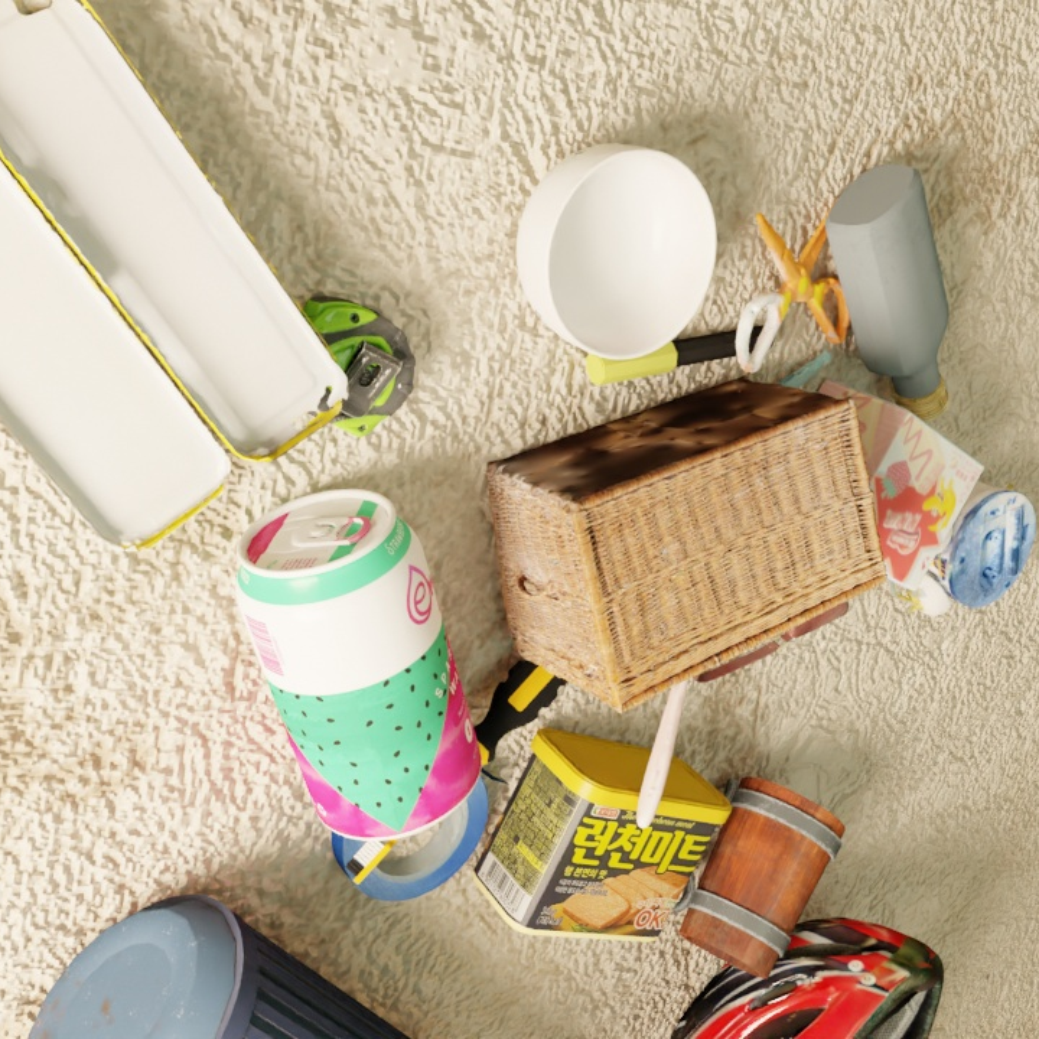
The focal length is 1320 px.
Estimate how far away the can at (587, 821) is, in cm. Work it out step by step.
Endpoints: (633, 744), (548, 933)
Actual span ≈ 12.7 cm
Span in pixels = √((633 − 548)² + (933 − 744)²) = 207 px
Distance from the camera = focal length × actual span ÷ span in pixels = 1320 × 12.7 ÷ 207 = 81.0 cm
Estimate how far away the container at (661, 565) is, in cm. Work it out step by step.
Endpoints: (502, 601), (869, 474)
Actual span ≈ 21.2 cm
Span in pixels = √((869 − 502)² + (601 − 474)²) = 388 px
Distance from the camera = focal length × actual span ÷ span in pixels = 1320 × 21.2 ÷ 388 = 72.1 cm
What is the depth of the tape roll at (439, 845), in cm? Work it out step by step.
Endpoints: (333, 855), (503, 783)
Actual span ≈ 10.5 cm
Span in pixels = √((503 − 333)² + (855 − 783)²) = 185 px
Distance from the camera = focal length × actual span ÷ span in pixels = 1320 × 10.5 ÷ 185 = 74.9 cm
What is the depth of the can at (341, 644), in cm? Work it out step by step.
Endpoints: (303, 496), (414, 832)
Actual span ≈ 17.5 cm
Span in pixels = √((414 − 303)² + (832 − 496)²) = 354 px
Distance from the camera = focal length × actual span ÷ span in pixels = 1320 × 17.5 ÷ 354 = 65.3 cm
